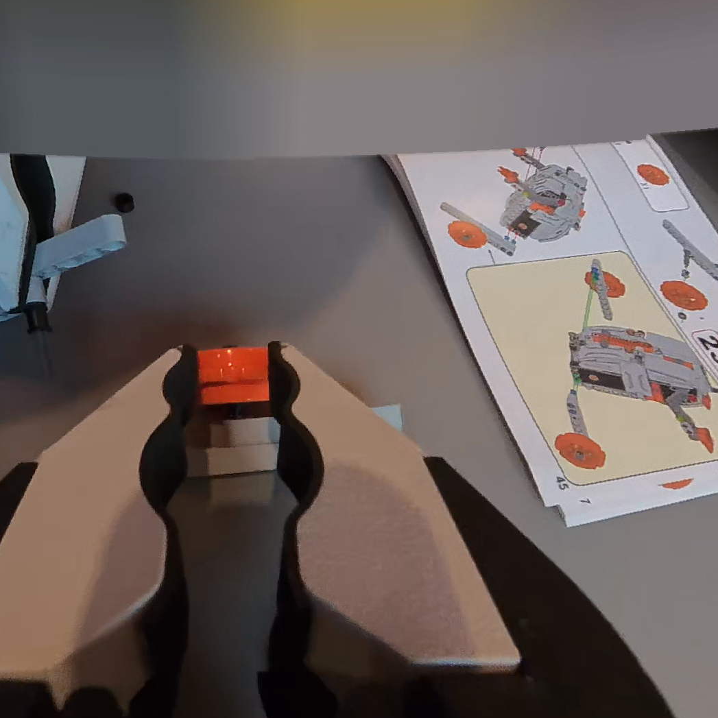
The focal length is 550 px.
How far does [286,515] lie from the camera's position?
0.163m

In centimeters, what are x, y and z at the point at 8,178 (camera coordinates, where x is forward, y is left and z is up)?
(14.3, 9.9, 5.1)

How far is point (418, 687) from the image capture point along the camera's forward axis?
2.49 inches

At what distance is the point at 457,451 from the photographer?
0.189 meters

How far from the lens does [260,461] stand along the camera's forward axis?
0.558 ft

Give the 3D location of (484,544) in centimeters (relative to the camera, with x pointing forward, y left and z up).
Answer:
(8.3, -1.7, -2.7)

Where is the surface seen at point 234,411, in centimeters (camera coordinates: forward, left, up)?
(17.6, 4.2, -1.8)

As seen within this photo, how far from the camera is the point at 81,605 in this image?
62mm

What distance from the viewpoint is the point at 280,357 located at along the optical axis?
0.410ft

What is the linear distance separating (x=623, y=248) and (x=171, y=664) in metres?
0.230

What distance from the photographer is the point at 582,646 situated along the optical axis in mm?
71

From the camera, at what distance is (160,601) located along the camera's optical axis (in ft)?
0.215

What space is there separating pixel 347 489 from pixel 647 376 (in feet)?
0.546

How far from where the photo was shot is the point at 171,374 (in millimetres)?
115
